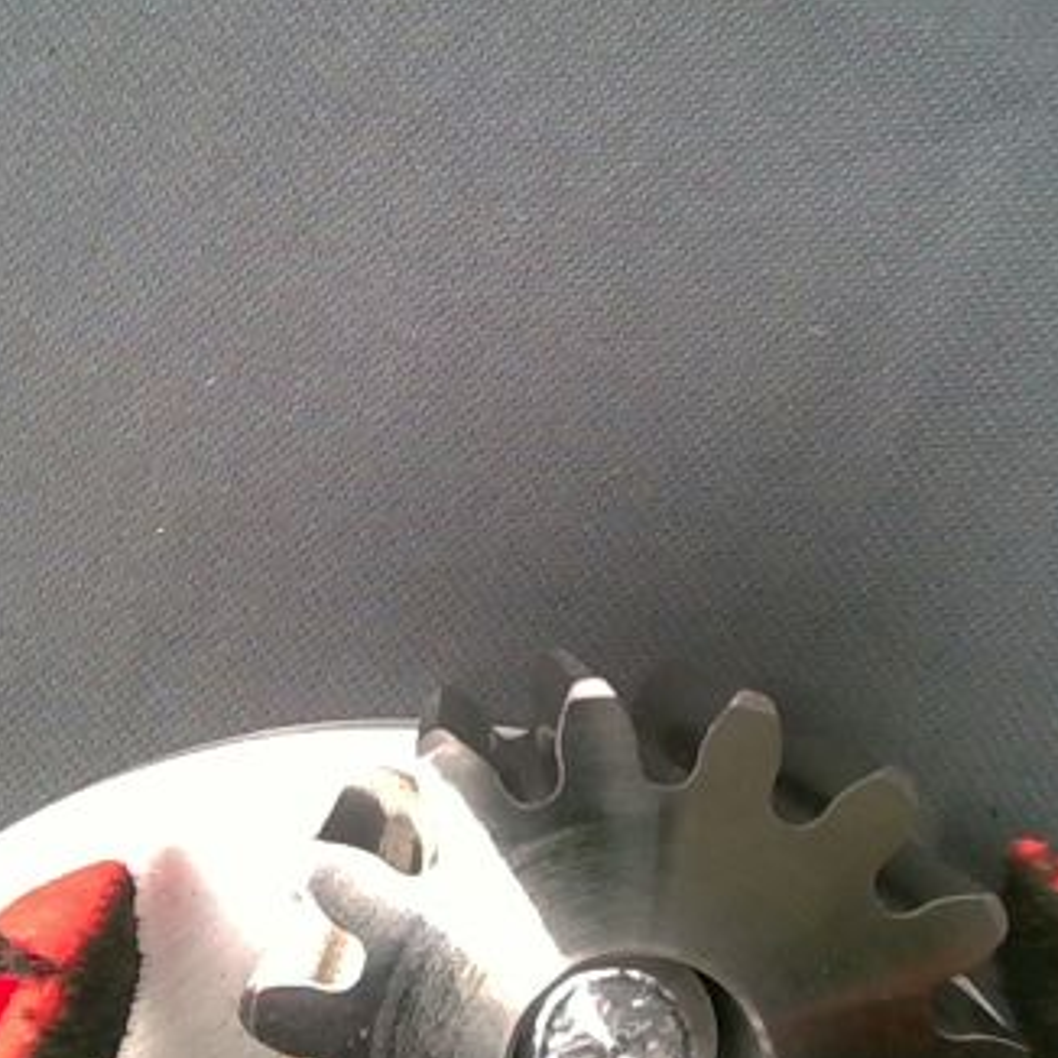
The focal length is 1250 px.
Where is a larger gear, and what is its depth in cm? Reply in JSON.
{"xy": [533, 868], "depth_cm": 7.9}
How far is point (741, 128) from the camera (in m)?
0.111
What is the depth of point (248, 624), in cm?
11.3
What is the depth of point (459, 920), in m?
0.079
